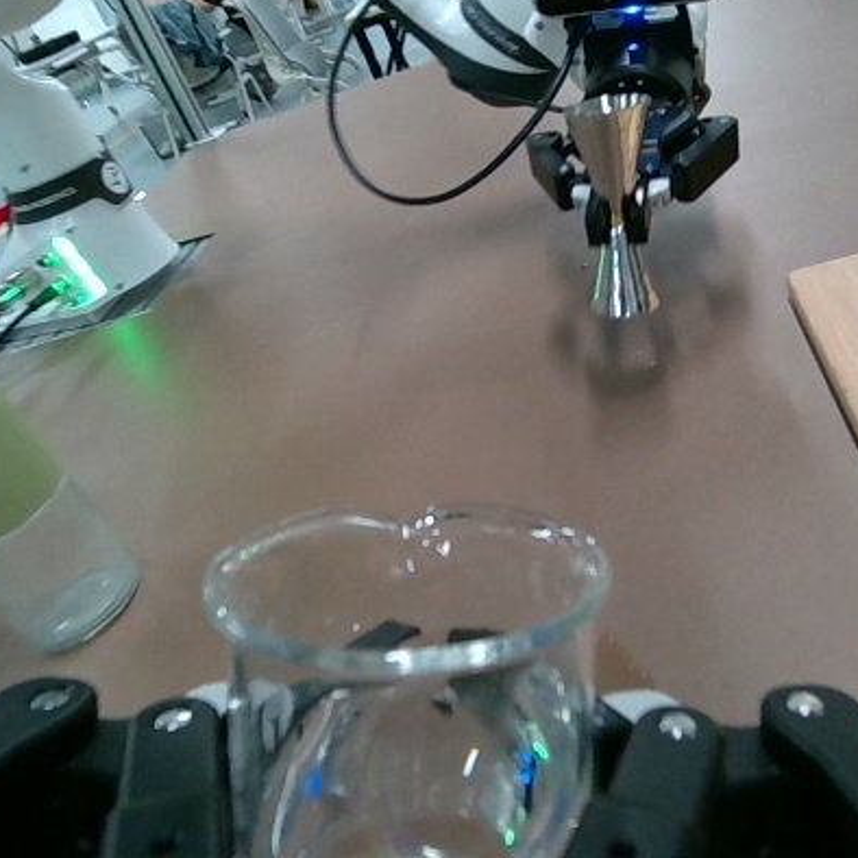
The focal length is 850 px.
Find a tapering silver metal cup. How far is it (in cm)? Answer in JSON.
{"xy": [606, 123], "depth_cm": 42.5}
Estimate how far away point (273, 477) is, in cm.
55.0
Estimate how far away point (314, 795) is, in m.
0.09
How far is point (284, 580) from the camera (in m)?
0.17
